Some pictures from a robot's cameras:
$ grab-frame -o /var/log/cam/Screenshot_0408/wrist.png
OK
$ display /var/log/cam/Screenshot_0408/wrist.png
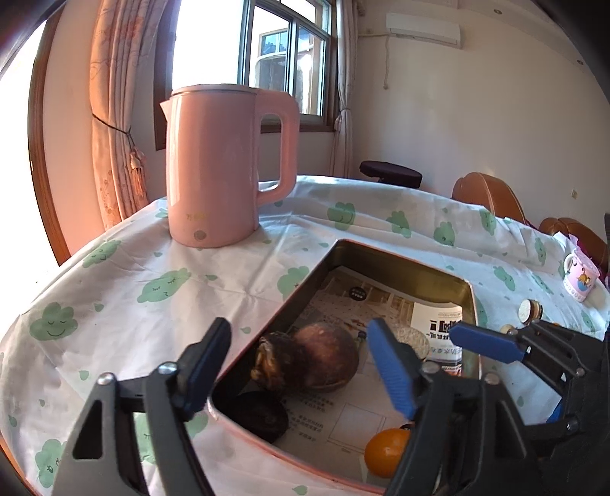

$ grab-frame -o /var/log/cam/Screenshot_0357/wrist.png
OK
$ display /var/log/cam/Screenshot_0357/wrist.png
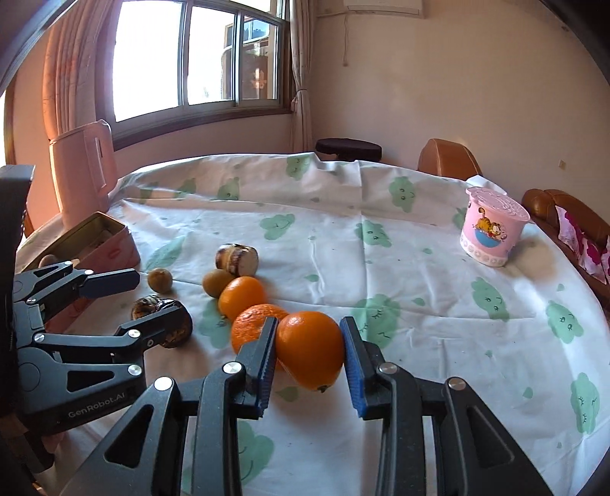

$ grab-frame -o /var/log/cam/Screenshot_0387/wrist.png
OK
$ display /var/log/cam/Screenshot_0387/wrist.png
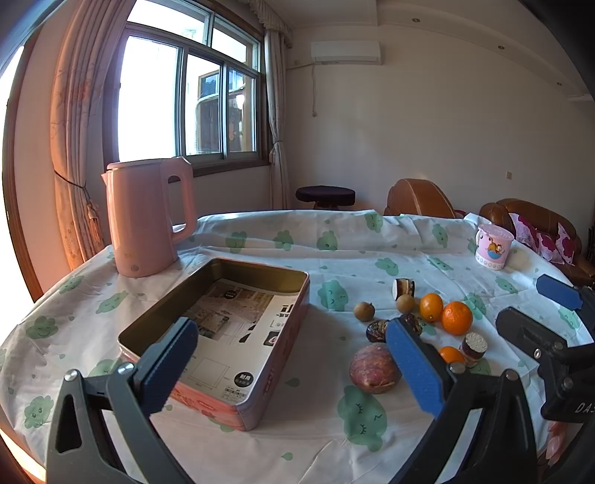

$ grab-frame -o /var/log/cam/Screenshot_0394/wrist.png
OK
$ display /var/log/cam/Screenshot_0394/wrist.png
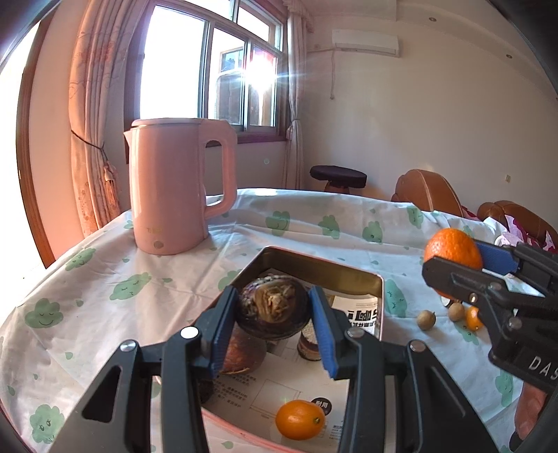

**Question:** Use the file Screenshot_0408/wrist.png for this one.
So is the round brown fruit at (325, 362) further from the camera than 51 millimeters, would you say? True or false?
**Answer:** true

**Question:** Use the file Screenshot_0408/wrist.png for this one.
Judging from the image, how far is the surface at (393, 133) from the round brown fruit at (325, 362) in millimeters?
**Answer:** about 2535 millimeters

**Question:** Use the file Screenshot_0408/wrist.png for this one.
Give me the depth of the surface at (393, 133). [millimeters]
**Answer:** about 2016 millimeters

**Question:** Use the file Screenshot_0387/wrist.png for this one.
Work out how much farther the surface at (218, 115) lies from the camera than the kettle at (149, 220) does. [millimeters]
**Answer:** about 1226 millimeters

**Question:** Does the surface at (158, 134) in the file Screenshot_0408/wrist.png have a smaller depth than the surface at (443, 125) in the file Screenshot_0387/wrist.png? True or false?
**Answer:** true

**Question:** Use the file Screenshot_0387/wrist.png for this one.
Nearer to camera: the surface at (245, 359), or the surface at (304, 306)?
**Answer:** the surface at (245, 359)

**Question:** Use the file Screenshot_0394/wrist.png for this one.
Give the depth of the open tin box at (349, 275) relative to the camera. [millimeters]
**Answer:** about 235 millimeters

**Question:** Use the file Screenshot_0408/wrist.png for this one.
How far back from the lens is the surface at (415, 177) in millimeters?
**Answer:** about 1742 millimeters

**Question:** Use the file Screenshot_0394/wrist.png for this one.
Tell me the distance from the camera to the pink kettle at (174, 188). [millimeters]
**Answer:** about 289 millimeters

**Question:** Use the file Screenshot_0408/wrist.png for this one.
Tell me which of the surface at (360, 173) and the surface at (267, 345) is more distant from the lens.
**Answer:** the surface at (360, 173)

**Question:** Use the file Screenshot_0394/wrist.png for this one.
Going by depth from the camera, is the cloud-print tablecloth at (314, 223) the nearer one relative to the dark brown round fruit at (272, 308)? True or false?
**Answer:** false

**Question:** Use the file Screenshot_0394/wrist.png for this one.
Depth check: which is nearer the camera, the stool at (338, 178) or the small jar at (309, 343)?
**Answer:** the small jar

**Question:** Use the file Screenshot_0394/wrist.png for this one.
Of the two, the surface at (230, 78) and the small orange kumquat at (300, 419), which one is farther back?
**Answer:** the surface at (230, 78)

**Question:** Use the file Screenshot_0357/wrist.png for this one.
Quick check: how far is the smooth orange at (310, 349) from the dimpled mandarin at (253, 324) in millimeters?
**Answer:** about 57 millimeters

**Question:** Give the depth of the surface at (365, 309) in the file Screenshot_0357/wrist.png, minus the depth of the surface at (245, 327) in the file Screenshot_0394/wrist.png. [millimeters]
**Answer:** 88 millimeters

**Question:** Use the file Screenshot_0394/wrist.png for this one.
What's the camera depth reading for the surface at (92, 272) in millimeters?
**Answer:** about 230 millimeters

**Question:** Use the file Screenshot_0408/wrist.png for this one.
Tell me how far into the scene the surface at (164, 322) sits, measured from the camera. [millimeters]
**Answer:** about 184 millimeters

